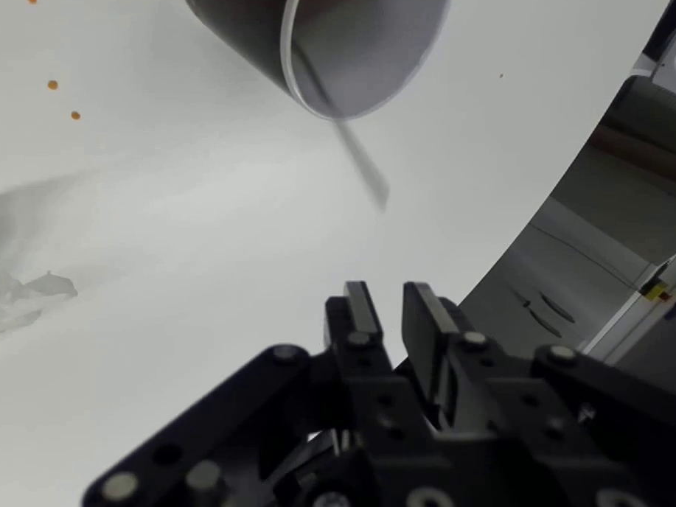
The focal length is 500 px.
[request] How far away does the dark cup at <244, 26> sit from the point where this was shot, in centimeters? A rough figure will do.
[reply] 20
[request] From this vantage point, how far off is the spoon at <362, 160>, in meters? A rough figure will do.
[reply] 0.43
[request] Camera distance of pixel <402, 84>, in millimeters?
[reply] 244
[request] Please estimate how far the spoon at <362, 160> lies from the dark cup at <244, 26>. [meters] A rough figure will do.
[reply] 0.23
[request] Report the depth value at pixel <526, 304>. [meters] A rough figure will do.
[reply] 2.35
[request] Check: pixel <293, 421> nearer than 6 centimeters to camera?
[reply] No
